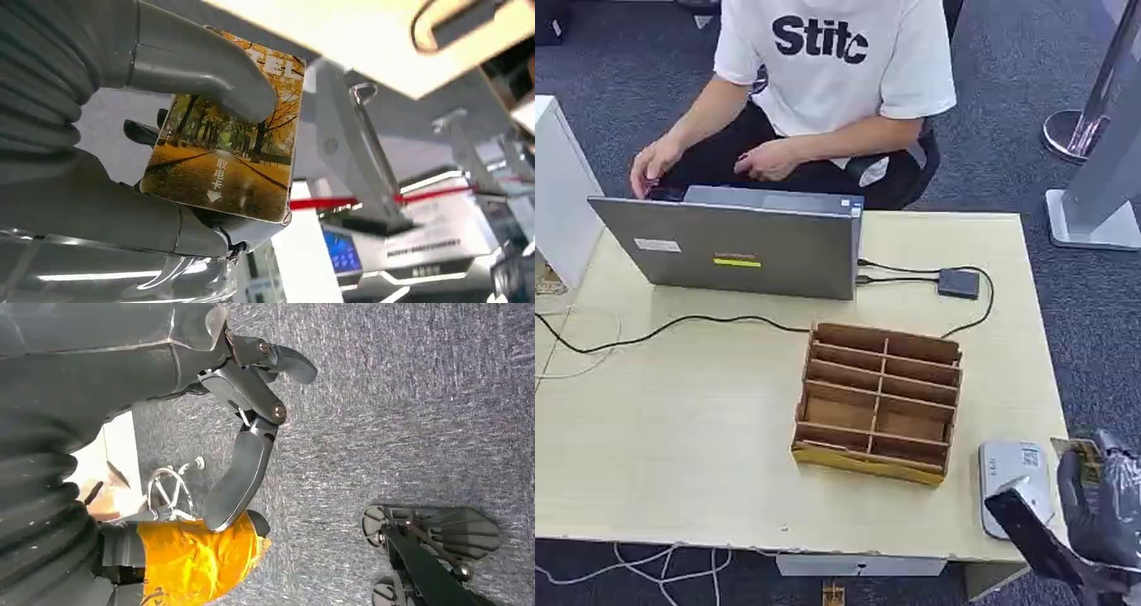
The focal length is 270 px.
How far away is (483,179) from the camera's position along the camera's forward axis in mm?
2649

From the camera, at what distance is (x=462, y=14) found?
1.150 feet
